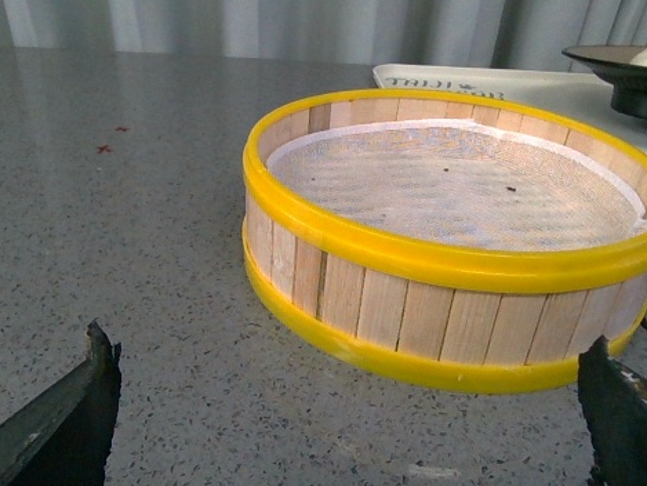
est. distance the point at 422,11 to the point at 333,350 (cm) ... 63.1
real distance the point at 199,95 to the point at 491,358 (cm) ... 45.9
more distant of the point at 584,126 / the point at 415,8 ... point at 415,8
